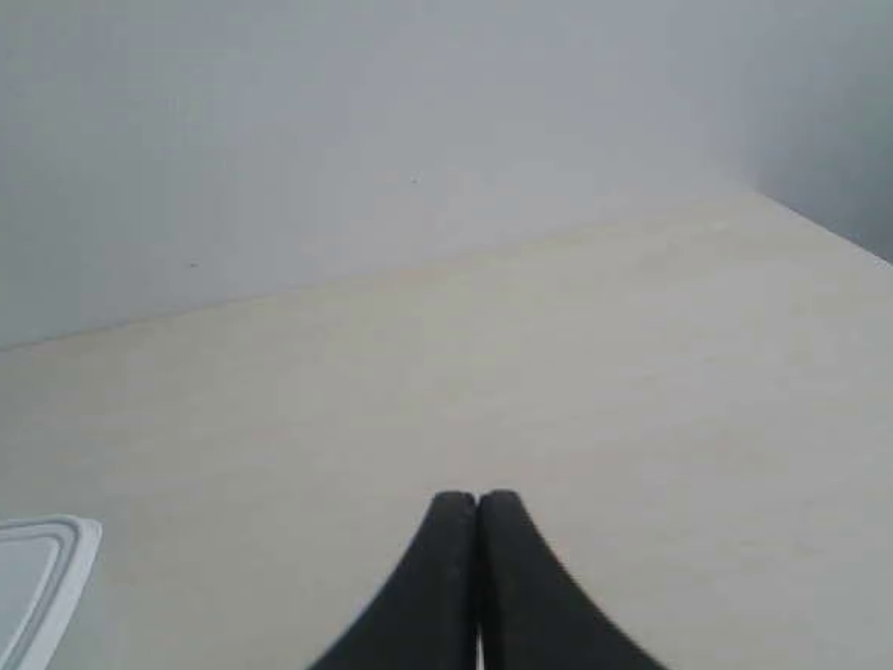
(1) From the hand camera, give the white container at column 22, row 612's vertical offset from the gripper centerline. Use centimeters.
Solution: down: 17.2 cm
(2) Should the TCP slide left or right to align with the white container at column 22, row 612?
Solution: left
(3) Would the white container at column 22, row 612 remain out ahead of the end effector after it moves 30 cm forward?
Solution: no
